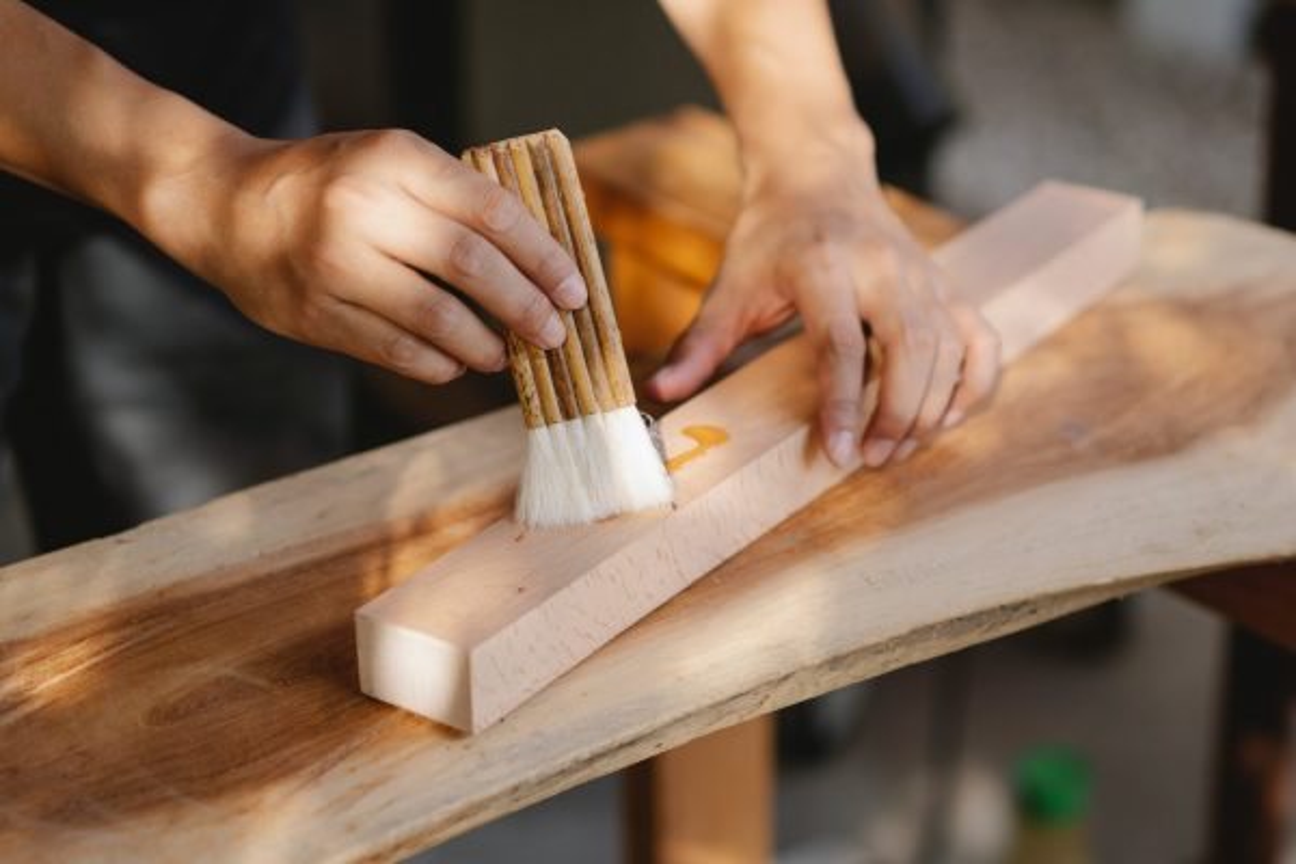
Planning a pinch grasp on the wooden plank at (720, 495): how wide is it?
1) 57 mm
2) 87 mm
1
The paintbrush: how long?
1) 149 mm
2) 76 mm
1
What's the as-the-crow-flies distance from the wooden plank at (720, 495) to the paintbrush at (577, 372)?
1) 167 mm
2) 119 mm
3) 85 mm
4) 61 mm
3
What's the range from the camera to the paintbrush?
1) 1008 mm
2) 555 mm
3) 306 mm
1
